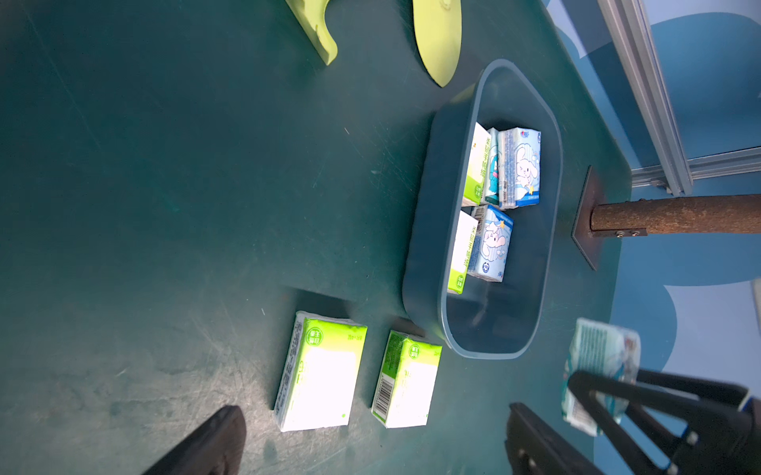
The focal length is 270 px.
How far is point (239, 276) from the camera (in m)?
0.176
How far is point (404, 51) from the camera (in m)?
0.240
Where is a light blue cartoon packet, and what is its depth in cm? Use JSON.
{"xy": [495, 223], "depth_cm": 28.9}
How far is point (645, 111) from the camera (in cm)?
45.0
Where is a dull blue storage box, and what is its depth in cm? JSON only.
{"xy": [484, 322], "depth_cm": 30.6}
